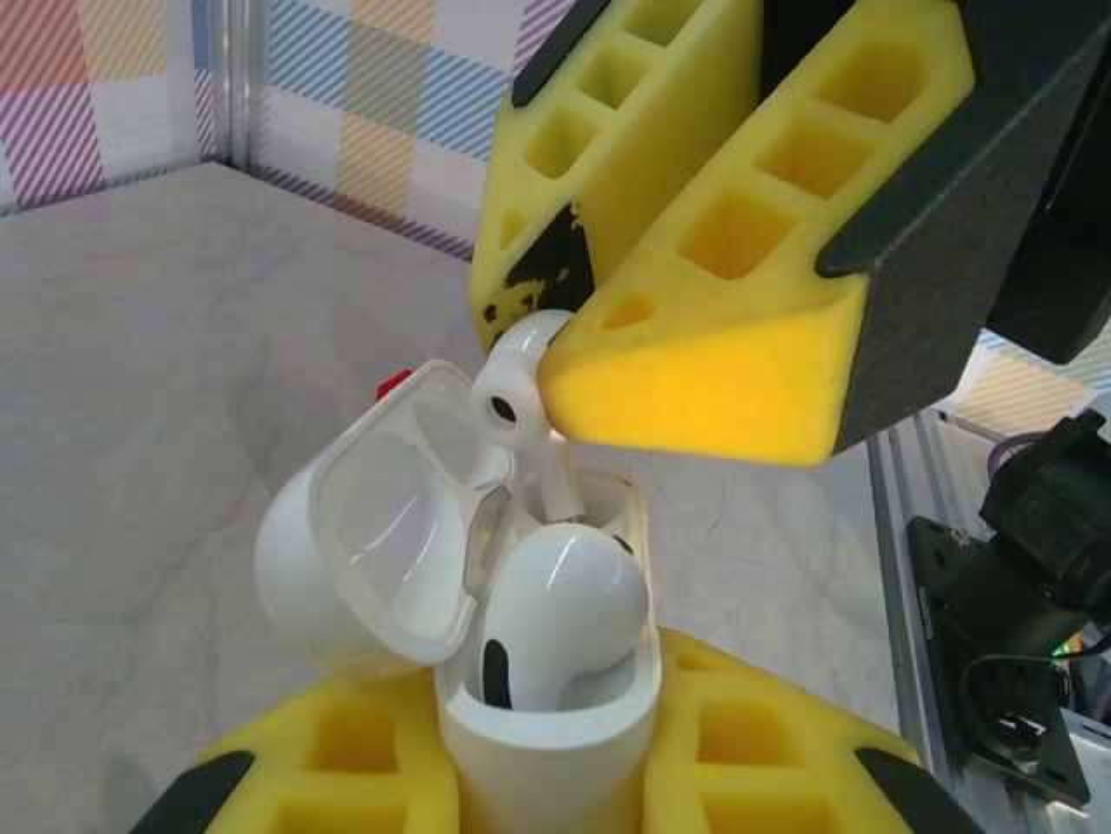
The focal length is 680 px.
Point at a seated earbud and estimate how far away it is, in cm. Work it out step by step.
Location: (568, 598)
Edges: (488, 607), (639, 632)
Span in the image = sqrt((639 - 488)^2 + (632 - 607)^2) = 153 px
Physical span: about 1.4 cm
Distance = focal length * physical span / span in the image = 680 * 1.4 / 153 = 6.2 cm
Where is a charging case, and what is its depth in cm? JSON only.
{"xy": [384, 546], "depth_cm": 6.3}
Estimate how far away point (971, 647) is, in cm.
40.0
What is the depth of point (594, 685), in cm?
6.1
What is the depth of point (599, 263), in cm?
10.1
